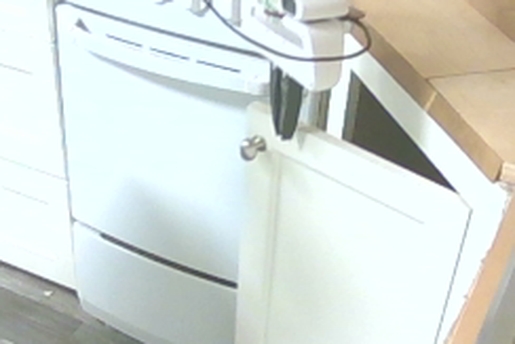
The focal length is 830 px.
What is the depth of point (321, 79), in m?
0.942
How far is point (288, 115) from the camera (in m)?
1.052
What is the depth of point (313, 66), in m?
0.932
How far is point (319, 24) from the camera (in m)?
0.924
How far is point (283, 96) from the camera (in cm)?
103.5
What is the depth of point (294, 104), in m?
1.045
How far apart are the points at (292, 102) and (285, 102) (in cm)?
0.9
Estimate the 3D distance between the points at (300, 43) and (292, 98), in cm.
9.5
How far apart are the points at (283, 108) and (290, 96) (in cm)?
1.9
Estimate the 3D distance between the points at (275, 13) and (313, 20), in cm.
6.7
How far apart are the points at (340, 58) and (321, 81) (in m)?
0.034
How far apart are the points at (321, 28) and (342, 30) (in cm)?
2.6
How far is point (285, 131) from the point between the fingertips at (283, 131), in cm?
1.0
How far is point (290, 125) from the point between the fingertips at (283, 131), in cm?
1.7
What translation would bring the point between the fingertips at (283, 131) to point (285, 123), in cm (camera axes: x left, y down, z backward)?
-0.2, -0.9, 1.9
